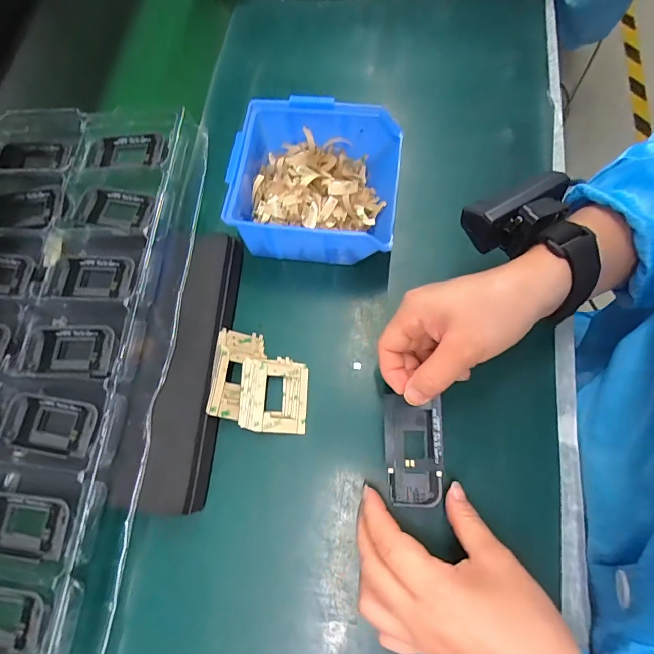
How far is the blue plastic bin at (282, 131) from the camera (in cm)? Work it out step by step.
Edges: (225, 180), (399, 180)
Actual span ≈ 15.3 cm
Span in pixels = 399 − 225 = 174 px
Focal length ≈ 400 px
Distance from the camera = focal length × actual span / span in pixels = 400 × 15.3 / 174 = 35.2 cm
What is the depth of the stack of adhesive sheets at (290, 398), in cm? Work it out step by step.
Edges: (278, 357), (278, 433)
Actual span ≈ 6.1 cm
Span in pixels = 433 − 357 = 76 px
Distance from the camera = focal length × actual span / span in pixels = 400 × 6.1 / 76 = 32.1 cm
